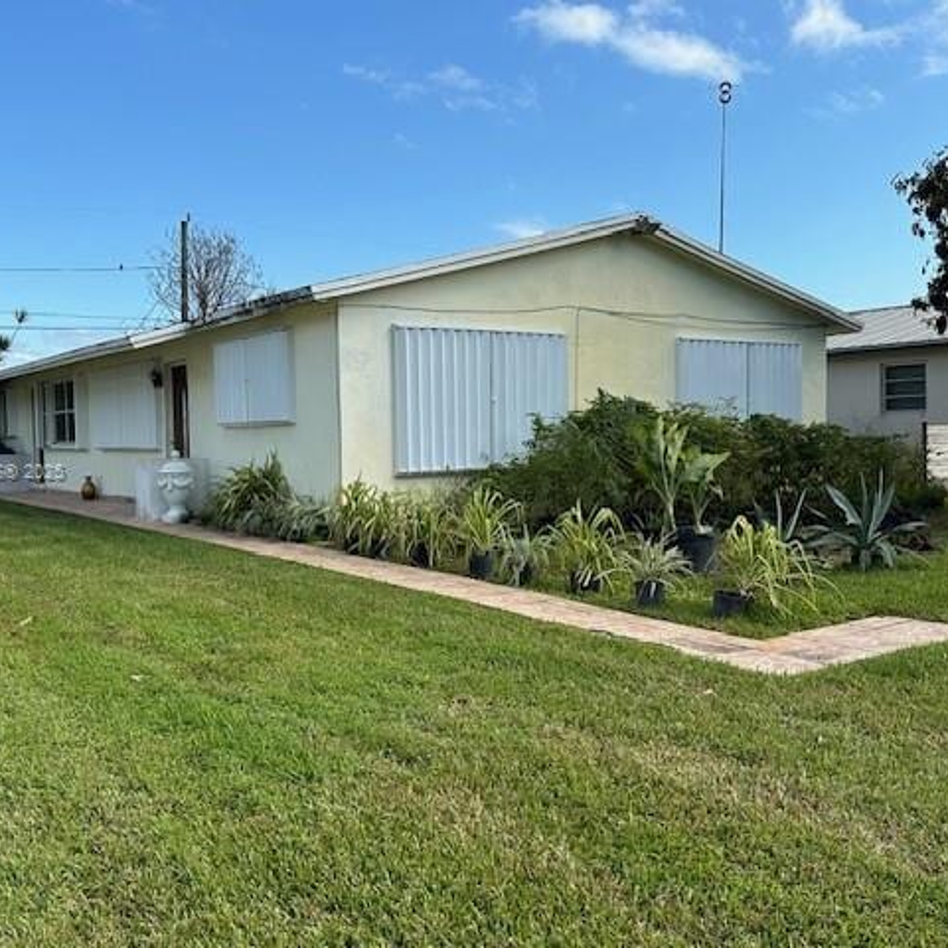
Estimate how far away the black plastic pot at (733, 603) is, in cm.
650.0
